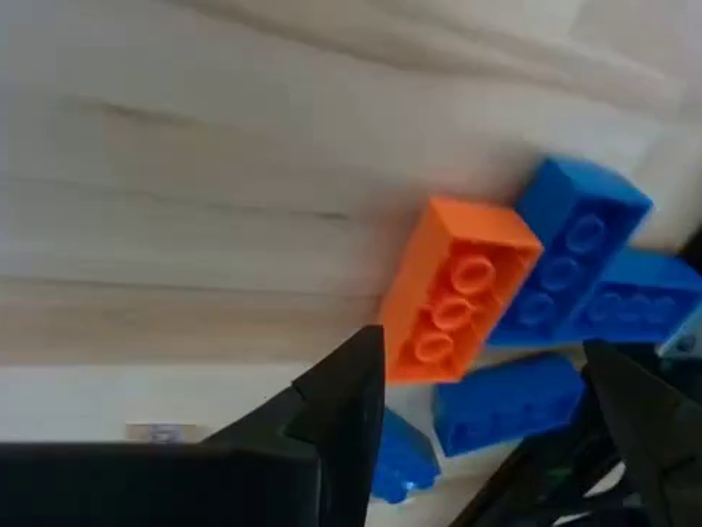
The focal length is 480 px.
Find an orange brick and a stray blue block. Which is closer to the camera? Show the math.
Orange brick: at (473, 251), depth ~ 13.6 cm
Stray blue block: at (404, 467), depth ~ 21.1 cm
Comparison: 13.6 < 21.1
Closer to the camera: orange brick
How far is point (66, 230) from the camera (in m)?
0.117
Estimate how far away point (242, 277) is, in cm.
14.2
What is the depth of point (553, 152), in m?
0.146
